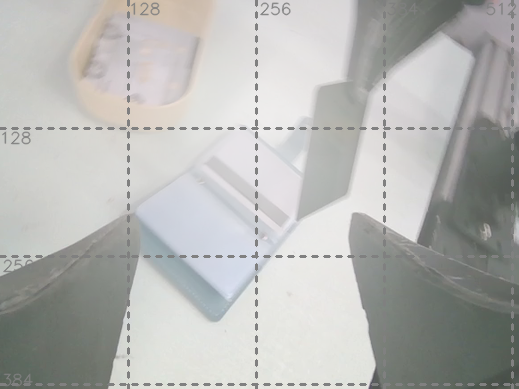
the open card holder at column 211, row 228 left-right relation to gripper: Left
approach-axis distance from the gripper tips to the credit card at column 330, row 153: 7.0 centimeters
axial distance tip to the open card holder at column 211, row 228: 8.2 centimeters
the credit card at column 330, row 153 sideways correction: Right by 4.9 centimeters
